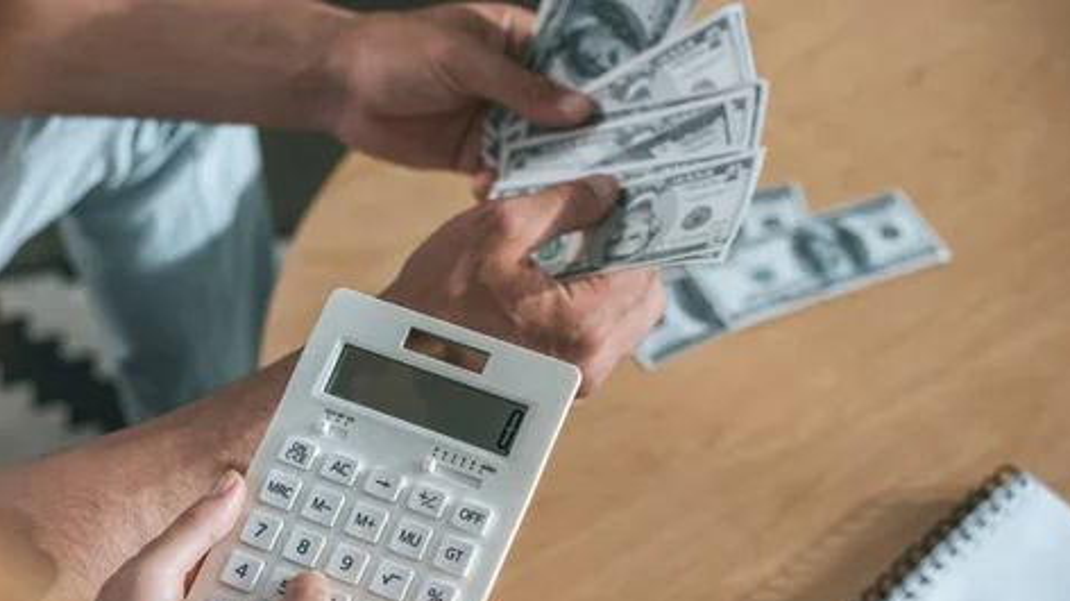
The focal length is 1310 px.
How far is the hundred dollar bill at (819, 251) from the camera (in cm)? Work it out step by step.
Endpoints: (701, 296), (926, 222)
Physical size ≈ 15.2 cm
Size in pixels = √((926 - 701)² + (296 - 222)²) = 237 px
Depth = focal length · physical size / size in pixels = 1310 · 15.2 / 237 = 84.0 cm
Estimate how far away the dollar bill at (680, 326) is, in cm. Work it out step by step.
Endpoints: (635, 354), (716, 313)
Physical size ≈ 5.8 cm
Size in pixels = √((716 - 635)² + (354 - 313)²) = 91 px
Depth = focal length · physical size / size in pixels = 1310 · 5.8 / 91 = 83.5 cm
